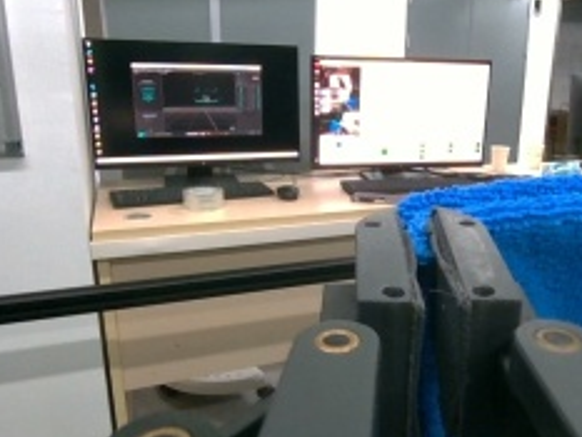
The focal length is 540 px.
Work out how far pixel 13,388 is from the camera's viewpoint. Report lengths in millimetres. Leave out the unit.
1254
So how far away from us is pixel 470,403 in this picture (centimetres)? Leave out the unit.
7.6
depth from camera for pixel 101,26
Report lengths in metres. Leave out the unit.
1.702
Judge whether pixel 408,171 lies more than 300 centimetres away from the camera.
nope
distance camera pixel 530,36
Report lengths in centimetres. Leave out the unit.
509.7
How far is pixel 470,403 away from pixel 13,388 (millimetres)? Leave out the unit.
1378
